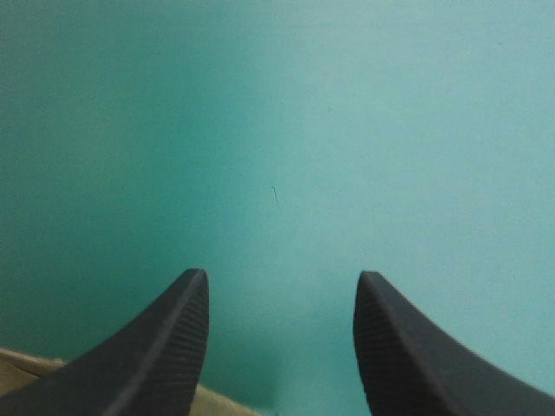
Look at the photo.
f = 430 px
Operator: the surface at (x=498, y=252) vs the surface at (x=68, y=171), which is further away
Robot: The surface at (x=68, y=171)
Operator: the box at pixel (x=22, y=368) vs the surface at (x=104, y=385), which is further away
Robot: The box at pixel (x=22, y=368)
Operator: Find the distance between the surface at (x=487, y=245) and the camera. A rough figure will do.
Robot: 33 cm
